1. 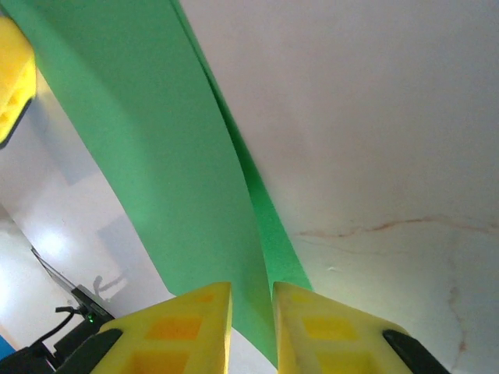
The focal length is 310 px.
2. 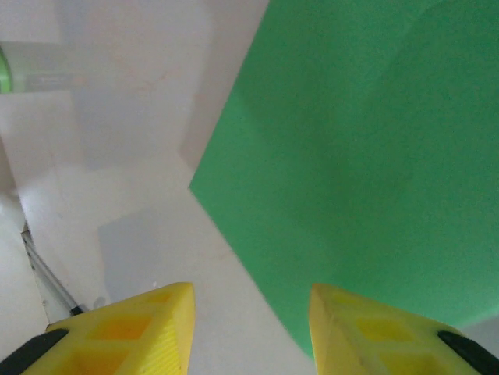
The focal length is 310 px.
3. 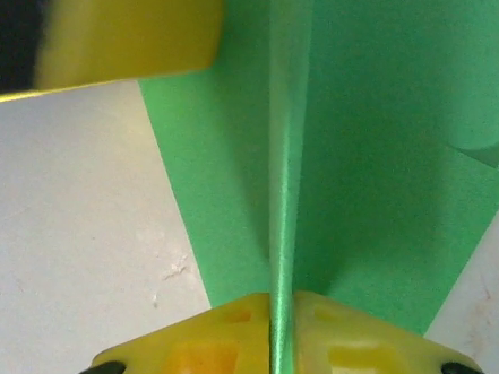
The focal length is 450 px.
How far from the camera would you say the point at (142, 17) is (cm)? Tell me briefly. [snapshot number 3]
Roughly 6.2 cm from the viewpoint.
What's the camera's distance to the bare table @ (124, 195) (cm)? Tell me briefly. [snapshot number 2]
20.4 cm.
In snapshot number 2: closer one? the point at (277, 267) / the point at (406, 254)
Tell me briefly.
The point at (406, 254), it seems.
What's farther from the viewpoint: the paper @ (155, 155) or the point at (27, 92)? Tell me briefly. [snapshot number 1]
The point at (27, 92), by depth.
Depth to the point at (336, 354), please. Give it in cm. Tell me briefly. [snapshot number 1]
The depth is 5.8 cm.
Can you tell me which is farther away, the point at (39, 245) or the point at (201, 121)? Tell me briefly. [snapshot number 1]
The point at (39, 245), I'd say.
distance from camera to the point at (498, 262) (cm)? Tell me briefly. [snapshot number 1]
It's roughly 5.4 cm from the lens.
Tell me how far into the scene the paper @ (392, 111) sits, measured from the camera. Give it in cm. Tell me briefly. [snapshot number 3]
That's 9.0 cm.
